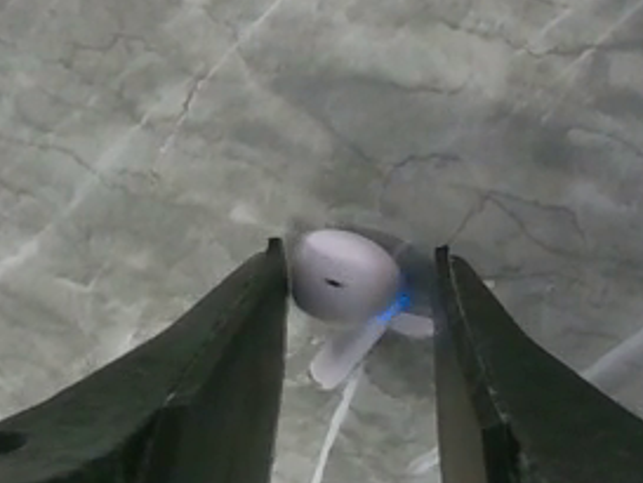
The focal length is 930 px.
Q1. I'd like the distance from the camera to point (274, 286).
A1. 129 millimetres

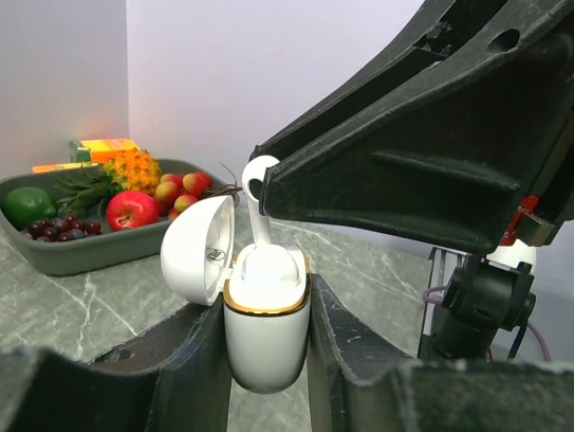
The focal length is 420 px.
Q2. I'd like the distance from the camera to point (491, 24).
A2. 118 millimetres

